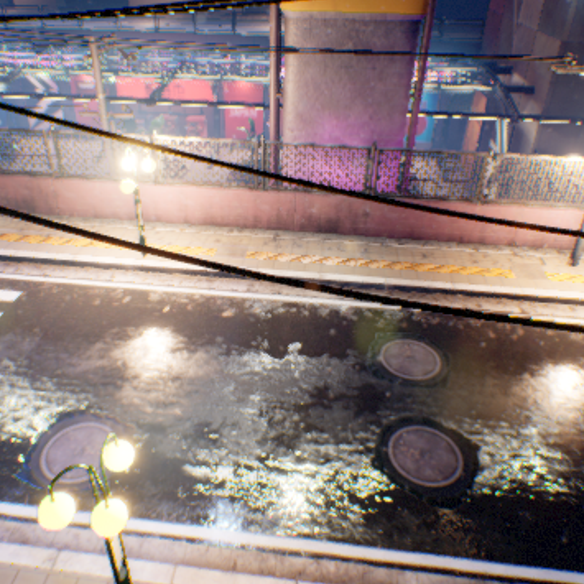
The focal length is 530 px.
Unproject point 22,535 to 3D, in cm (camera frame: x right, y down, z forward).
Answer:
(-332, 297, 656)

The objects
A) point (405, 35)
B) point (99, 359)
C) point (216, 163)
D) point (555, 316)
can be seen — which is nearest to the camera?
point (216, 163)

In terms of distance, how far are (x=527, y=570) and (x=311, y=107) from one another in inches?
402

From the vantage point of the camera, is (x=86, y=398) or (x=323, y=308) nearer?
(x=86, y=398)

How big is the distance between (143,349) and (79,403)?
4.94ft

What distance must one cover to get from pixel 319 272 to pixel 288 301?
3.57ft

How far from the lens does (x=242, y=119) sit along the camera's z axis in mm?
34240

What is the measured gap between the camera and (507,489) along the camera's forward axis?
7412 mm

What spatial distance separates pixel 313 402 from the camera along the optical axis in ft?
28.1

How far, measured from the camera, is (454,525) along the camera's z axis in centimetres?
694

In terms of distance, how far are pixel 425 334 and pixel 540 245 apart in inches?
176

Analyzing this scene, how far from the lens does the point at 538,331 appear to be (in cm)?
1030

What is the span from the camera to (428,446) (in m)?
7.95

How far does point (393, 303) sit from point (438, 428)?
20.4ft

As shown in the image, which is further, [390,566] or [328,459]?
[328,459]

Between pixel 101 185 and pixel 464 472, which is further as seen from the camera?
pixel 101 185

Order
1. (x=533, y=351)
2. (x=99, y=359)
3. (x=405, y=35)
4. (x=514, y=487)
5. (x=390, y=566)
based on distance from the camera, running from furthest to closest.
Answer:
(x=405, y=35) → (x=533, y=351) → (x=99, y=359) → (x=514, y=487) → (x=390, y=566)

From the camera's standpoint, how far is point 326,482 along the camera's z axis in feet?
24.2

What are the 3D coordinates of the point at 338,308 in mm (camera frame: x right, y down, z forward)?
(912, 299, 10688)

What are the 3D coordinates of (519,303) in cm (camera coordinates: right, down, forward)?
(464, 20, 1101)

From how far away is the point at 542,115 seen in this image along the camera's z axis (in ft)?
70.2

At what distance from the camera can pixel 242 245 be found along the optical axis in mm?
12242

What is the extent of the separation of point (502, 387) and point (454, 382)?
77cm
